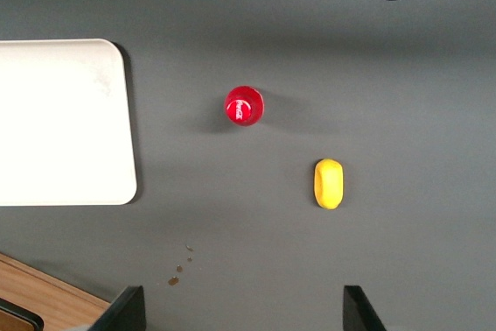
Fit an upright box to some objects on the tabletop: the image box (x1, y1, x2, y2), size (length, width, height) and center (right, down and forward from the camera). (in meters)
1. red bottle cap: [224, 86, 264, 126]; [0.044, 0.041, 0.183]; [-0.001, -0.081, 0.453] m
2. yellow plastic object: [314, 158, 344, 209]; [0.076, 0.043, 0.045]; [0.129, 0.027, 0.539] m

